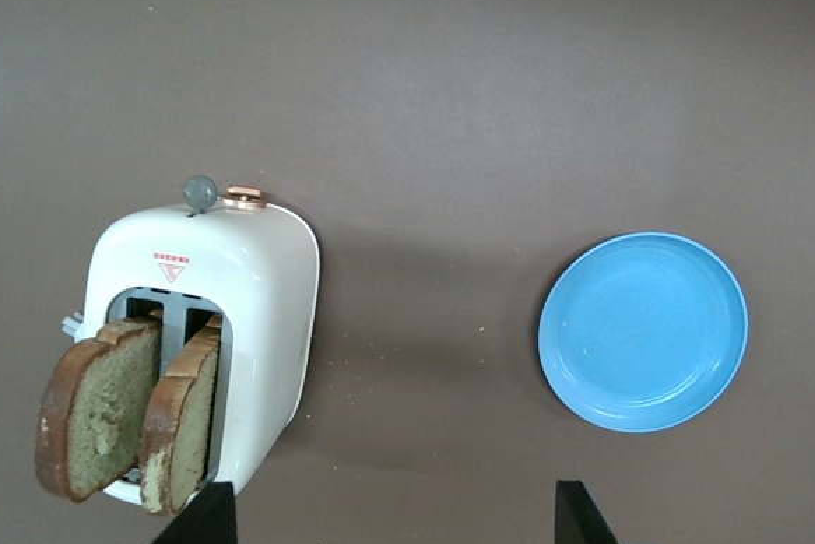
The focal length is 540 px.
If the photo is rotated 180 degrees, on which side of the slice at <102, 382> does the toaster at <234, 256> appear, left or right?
left
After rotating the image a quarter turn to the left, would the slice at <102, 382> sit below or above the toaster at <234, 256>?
below
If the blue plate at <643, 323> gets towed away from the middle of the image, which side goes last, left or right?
left
